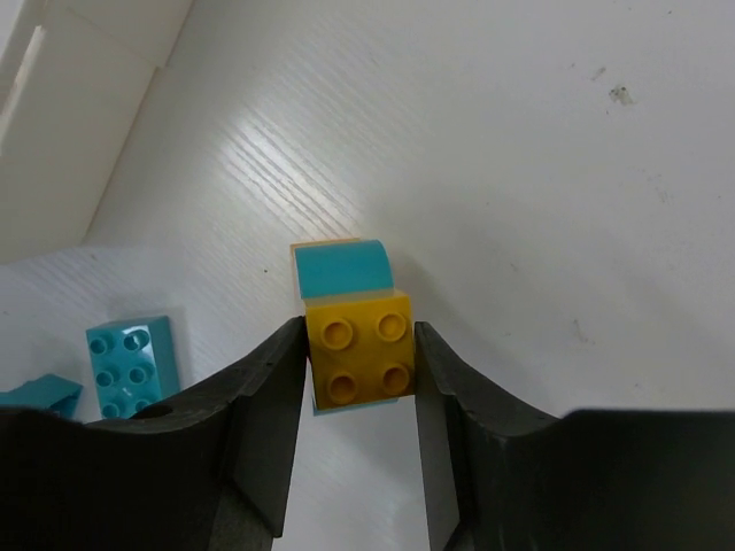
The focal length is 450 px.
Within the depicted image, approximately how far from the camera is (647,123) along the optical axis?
22.0 centimetres

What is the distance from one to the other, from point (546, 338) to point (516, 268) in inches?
1.57

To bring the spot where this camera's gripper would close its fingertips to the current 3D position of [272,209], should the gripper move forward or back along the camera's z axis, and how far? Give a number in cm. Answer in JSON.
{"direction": "forward", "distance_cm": 7.5}

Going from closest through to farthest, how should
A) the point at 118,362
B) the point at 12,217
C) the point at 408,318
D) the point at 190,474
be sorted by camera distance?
the point at 190,474 → the point at 408,318 → the point at 12,217 → the point at 118,362

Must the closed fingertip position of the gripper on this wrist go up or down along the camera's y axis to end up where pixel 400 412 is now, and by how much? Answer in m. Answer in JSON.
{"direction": "down", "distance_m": 0.054}

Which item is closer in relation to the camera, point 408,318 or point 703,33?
point 408,318

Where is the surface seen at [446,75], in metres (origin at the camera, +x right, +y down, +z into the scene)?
(0.033, -0.095, 0.217)

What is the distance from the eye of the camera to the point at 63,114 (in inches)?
6.51

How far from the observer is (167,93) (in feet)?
0.71

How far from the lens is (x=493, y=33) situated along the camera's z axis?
0.706ft

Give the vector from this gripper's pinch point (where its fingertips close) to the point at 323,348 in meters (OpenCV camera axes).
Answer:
(-0.010, 0.003, -0.017)

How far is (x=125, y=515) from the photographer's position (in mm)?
48

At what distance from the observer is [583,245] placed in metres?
0.23

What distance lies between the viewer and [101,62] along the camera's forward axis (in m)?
0.17

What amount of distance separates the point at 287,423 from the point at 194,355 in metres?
0.14

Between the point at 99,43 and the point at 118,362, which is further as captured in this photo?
the point at 118,362

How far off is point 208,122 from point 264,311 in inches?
3.83

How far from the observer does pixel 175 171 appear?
0.22 meters

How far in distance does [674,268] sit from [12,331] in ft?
1.12

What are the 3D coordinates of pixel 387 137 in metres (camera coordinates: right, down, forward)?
(0.005, -0.066, 0.220)

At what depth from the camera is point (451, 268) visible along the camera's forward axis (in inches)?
8.95

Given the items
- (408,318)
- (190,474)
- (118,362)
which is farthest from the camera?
(118,362)

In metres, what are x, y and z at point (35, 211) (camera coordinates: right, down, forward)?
(-0.136, -0.024, 0.176)

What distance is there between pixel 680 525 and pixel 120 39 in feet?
0.72

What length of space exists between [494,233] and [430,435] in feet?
0.49

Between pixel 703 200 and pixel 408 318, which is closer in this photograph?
pixel 408 318

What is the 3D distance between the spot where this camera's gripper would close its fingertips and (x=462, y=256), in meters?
0.10
